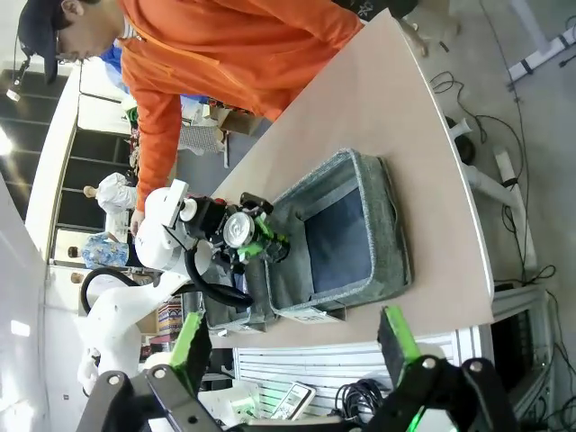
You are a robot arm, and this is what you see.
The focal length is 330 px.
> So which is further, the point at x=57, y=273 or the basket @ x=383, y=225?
the point at x=57, y=273
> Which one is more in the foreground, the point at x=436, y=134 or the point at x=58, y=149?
the point at x=436, y=134
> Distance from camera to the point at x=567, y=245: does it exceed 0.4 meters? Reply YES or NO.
YES
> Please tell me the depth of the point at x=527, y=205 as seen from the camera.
about 0.94 meters
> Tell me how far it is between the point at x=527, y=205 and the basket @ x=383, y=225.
about 0.88 meters
